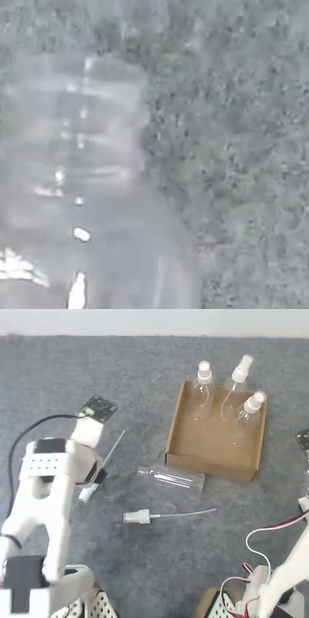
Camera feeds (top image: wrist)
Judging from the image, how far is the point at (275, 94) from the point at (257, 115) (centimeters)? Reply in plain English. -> The estimated distance from the point at (257, 115) to the point at (275, 94) is 0.8 cm.
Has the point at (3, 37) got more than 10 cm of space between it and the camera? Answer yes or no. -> Yes.
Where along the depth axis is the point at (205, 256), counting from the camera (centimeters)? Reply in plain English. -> The distance from the camera to the point at (205, 256) is 22.5 cm.
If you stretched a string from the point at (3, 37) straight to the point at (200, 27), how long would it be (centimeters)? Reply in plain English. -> The distance from the point at (3, 37) to the point at (200, 27) is 5.8 cm.
